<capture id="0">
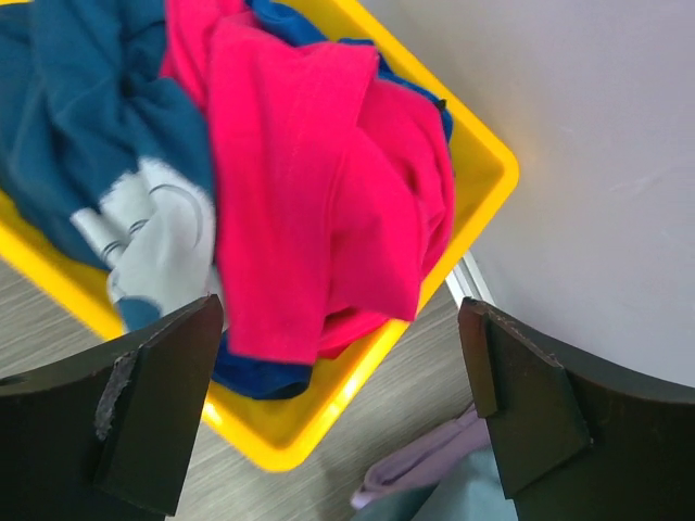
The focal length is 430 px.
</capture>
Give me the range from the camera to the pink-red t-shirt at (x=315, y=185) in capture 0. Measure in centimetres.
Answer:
18.4 centimetres
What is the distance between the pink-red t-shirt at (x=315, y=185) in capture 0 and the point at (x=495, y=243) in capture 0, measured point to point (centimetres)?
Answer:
21.2 centimetres
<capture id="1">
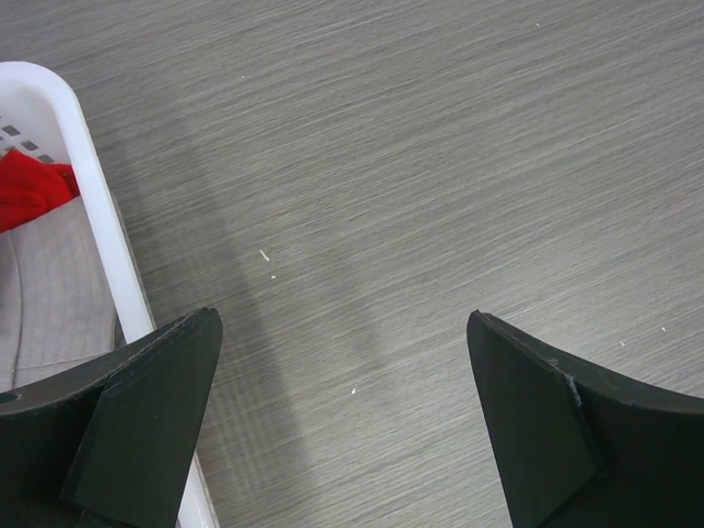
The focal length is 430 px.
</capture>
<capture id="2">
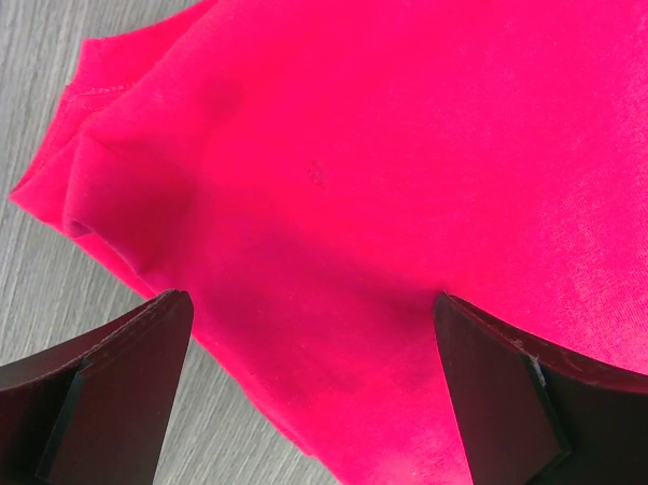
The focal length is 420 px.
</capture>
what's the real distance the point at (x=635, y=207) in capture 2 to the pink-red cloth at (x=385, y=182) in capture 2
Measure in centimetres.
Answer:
7.8 centimetres
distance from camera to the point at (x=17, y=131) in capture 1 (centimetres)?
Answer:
25.6 centimetres
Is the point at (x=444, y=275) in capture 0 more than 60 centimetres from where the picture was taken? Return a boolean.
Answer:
false
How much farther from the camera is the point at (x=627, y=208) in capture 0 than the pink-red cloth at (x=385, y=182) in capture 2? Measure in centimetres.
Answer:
9.4 centimetres
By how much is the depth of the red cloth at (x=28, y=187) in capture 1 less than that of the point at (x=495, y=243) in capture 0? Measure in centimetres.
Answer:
7.3 centimetres
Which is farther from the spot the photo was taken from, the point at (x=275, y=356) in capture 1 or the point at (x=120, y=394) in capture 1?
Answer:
the point at (x=275, y=356) in capture 1
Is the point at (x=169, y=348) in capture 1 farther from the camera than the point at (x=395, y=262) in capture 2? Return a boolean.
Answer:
false
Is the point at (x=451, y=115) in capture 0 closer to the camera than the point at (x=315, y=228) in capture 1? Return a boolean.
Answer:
true
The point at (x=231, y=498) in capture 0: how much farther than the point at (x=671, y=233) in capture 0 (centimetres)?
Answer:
6.2 centimetres
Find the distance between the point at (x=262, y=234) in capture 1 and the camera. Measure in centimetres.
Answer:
32.6 centimetres
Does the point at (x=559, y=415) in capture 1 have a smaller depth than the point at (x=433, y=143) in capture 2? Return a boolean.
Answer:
true
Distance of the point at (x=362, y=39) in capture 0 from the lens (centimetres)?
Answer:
25.9 centimetres
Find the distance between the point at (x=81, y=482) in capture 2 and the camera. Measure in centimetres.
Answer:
7.9 centimetres
